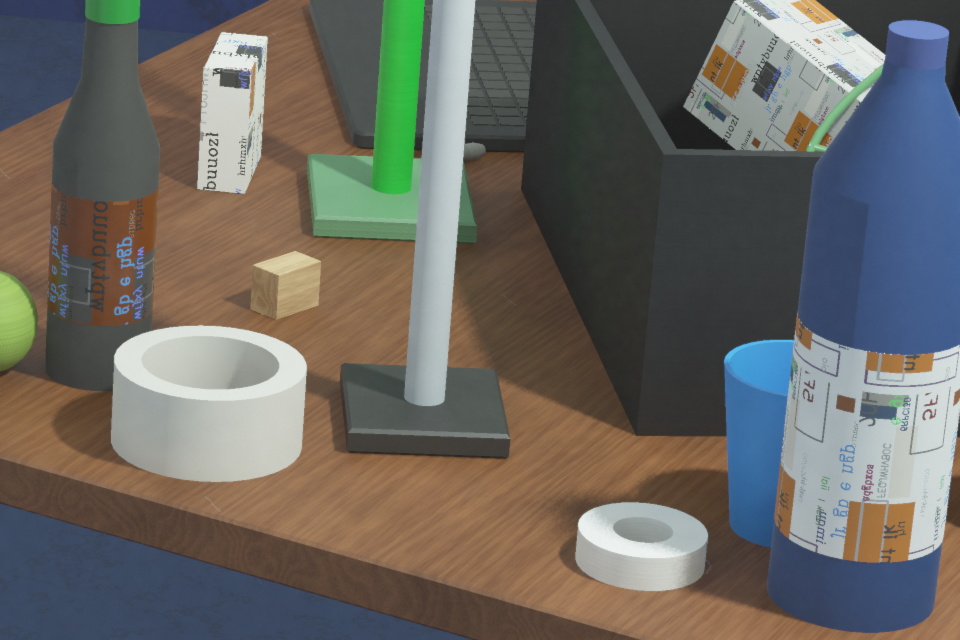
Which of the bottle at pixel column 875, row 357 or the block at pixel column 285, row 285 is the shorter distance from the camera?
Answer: Should be the bottle.
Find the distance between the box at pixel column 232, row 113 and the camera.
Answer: 8.4 ft or so.
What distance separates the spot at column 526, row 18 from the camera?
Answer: Depth: 9.6 ft.
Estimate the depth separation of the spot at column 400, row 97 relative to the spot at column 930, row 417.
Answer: 1.7 ft, approximately.
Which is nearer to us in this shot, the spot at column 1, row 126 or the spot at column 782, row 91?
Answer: It looks like the spot at column 782, row 91 is nearer.
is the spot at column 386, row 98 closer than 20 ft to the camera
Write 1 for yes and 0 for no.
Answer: 1
